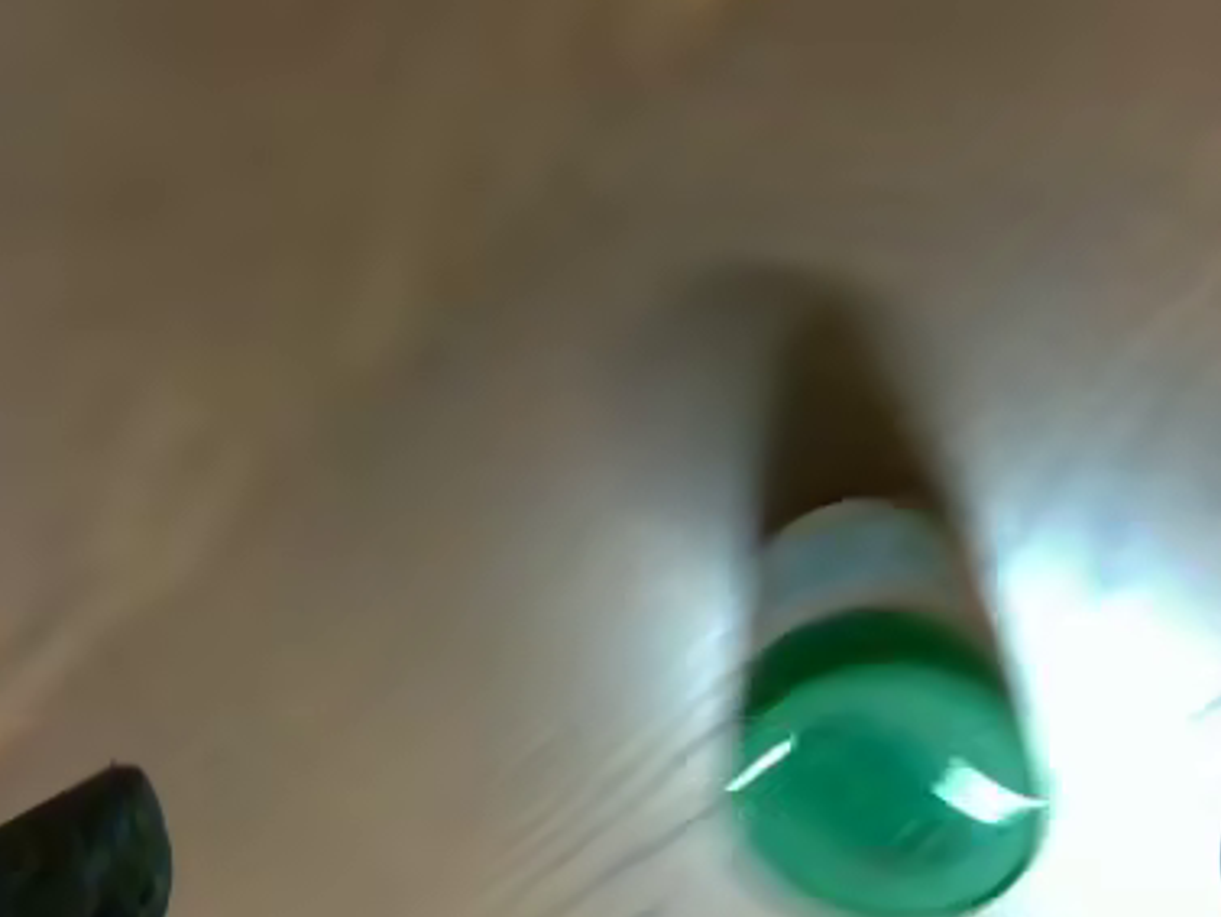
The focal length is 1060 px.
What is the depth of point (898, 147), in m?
0.244
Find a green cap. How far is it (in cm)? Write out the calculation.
Location: (885, 792)
Edge pixels: (749, 841), (1025, 749)
Size in pixels = √((1025 - 749)² + (841 - 749)²) = 291 px
Physical size ≈ 5.5 cm
Distance = focal length × physical size / size in pixels = 1060 × 5.5 / 291 = 20.0 cm
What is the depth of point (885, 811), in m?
0.192
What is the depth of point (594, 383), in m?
0.276
